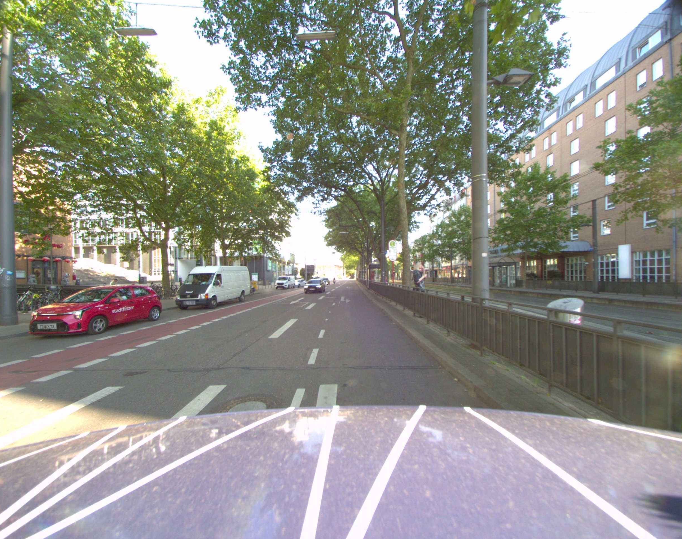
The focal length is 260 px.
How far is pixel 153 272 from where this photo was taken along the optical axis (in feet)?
198

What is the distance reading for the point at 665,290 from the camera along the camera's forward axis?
1378 cm

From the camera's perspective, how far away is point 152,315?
9.92 meters

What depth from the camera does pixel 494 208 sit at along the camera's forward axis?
51249 mm

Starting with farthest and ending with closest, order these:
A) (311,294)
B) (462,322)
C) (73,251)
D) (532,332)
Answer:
(73,251) → (311,294) → (462,322) → (532,332)

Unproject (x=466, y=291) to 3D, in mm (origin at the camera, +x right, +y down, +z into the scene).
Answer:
(12226, 2212, 25016)

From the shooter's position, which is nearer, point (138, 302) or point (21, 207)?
point (138, 302)

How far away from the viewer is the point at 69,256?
1291 inches

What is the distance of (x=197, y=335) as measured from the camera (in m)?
7.85

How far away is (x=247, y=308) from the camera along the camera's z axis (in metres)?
14.6

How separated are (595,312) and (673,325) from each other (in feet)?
10.4

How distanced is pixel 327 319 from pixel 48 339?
8.24m

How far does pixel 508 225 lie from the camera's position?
2628 centimetres

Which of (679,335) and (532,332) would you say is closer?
(532,332)

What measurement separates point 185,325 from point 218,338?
335 cm

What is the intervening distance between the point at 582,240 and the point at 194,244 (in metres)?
50.4

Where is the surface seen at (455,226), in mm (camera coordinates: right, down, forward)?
(16465, -6203, 37398)

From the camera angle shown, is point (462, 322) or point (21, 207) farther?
point (21, 207)

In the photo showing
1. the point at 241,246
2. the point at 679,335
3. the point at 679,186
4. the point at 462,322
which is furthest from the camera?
the point at 241,246

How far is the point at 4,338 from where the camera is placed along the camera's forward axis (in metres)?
7.32

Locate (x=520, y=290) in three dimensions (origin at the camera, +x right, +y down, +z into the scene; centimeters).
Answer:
(1482, 177, 2132)

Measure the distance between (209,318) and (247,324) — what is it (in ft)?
9.47

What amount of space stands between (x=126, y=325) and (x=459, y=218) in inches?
1566
